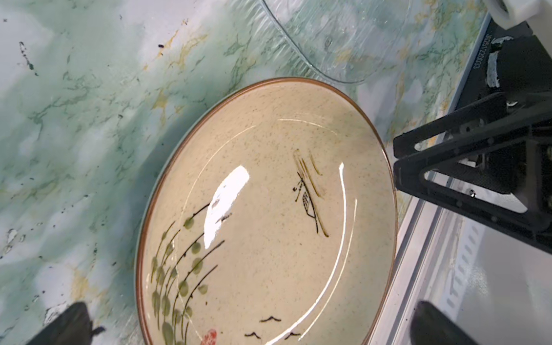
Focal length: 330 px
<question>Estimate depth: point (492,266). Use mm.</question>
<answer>400</answer>
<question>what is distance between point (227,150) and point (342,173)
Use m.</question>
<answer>0.092</answer>
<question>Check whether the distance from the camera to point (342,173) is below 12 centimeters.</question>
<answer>no</answer>
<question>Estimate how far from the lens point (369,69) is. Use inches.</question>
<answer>10.4</answer>
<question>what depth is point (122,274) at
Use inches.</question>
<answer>6.7</answer>
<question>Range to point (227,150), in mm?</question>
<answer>190</answer>
